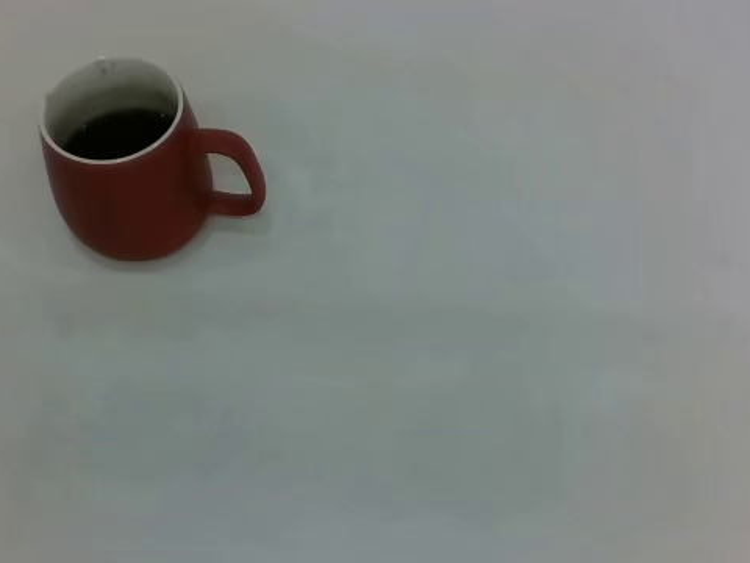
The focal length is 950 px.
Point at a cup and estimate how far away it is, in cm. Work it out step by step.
Position in the image: (130, 197)
Edges: (97, 59), (187, 243)
Apparent size = √((187 - 97)² + (243 - 59)²) = 205 px
True size ≈ 11.4 cm
Depth = focal length × true size / apparent size = 950 × 11.4 / 205 = 52.8 cm
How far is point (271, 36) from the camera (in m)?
0.674
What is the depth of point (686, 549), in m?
0.486
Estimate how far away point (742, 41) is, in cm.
66.3
